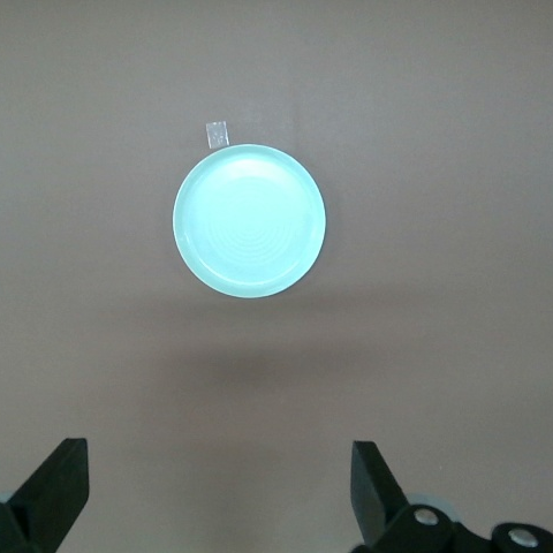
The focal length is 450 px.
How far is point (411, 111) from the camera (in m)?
0.524
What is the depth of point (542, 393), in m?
0.573
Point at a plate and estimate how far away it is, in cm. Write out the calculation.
Pixel: (249, 207)
Edges: (239, 145), (258, 296)
Apparent span = √((258 - 239)² + (296 - 145)²) = 152 px
Real span ≈ 18.5 cm
Distance from the camera = focal length · real span / apparent span = 450 · 18.5 / 152 = 54.8 cm
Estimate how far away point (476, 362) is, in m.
0.570
